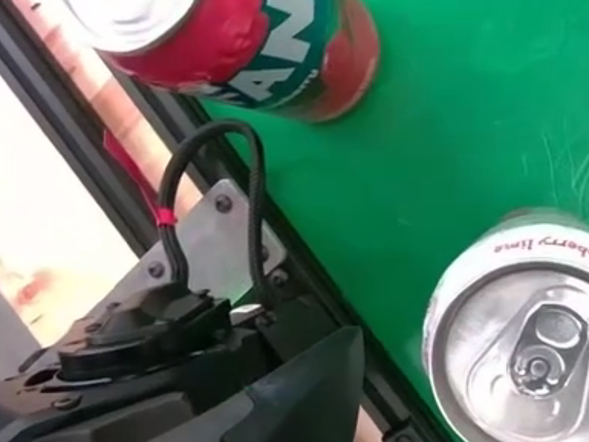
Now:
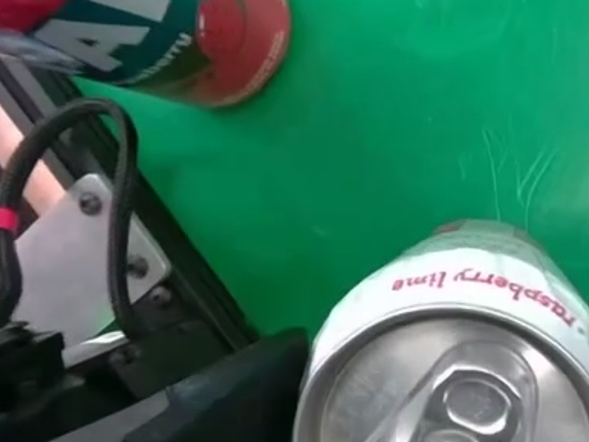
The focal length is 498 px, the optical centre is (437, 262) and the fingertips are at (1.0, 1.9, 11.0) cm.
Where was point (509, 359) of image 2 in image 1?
[579, 297]
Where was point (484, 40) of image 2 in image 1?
[541, 56]
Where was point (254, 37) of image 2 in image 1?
[357, 65]
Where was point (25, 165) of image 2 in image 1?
[176, 174]
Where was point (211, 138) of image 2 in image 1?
[315, 147]
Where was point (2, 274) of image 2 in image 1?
[174, 257]
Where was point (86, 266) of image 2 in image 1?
[221, 253]
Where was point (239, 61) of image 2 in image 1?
[345, 85]
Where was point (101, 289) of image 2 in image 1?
[241, 268]
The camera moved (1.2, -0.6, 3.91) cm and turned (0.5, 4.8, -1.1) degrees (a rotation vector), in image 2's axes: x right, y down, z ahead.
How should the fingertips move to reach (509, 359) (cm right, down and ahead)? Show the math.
Match in image 1: (579, 297)
Lens distortion: small
Without the rotation = (579, 297) rotated by (-0.5, -4.8, 1.1) degrees = (534, 303)
Disparity in y = 303 - 359 = -56 px
Pixels from centre = 303 - 262 = 41 px
Depth = (focal length * move down - pixels from centre * move ahead) / disparity = (498 * (-0.6) - 41 * 3.91) / (-56) = (-298.8 - 160.31) / (-56) = -459.11 / (-56) = 8.2 cm
Right of the camera = (x - centre x) * depth / focal length = (509 - 437) * 8.2 / 498 = 1.2 cm
Down from the camera = (y - centre y) * depth / focal length = (359 - 262) * 8.2 / 498 = 1.6 cm
From the fingertips = (right, down, depth) - fingertips = (1.2, 1.6, 8.2) - (1.0, 1.9, 11.0) = (0.2, -0.3, -2.8) cm
Would the fingertips close on that exact spot? maybe
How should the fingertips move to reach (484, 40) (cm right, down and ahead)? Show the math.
Match in image 1: (541, 56)
Lens distortion: small
Without the rotation = (541, 56) rotated by (-0.5, -4.8, 1.1) degrees = (502, 66)
Disparity in y = 66 - 40 = 26 px
Pixels from centre = 66 - 262 = -196 px
Depth = (focal length * move down - pixels from centre * move ahead) / disparity = (498 * (-0.6) - (-196) * 3.91) / 26 = (-298.8 - (-766.36)) / 26 = 467.56 / 26 = 18.0 cm
Right of the camera = (x - centre x) * depth / focal length = (484 - 437) * 18.0 / 498 = 1.7 cm
Down from the camera = (y - centre y) * depth / focal length = (40 - 262) * 18.0 / 498 = -8.0 cm
From the fingertips = (right, down, depth) - fingertips = (1.7, -8.0, 18.0) - (1.0, 1.9, 11.0) = (0.7, -9.9, 7.0) cm
Would the fingertips close on that exact spot? no
